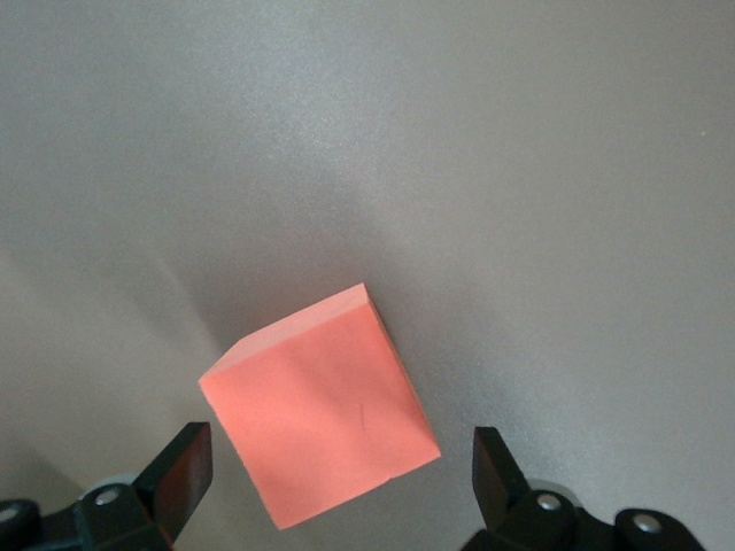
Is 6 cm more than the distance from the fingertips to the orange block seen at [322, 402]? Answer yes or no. Yes
